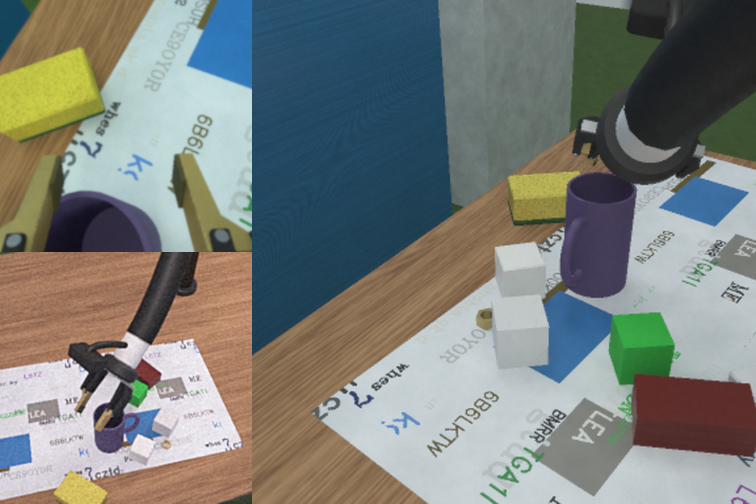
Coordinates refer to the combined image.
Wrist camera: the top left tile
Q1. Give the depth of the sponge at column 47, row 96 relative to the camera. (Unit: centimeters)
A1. 24.9 cm.

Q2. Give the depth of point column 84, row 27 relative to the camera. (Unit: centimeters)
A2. 31.5 cm.

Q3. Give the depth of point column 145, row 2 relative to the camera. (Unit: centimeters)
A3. 31.3 cm.

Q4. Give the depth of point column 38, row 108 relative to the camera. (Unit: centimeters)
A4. 24.6 cm.

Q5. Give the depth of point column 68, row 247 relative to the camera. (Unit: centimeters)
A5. 20.9 cm.

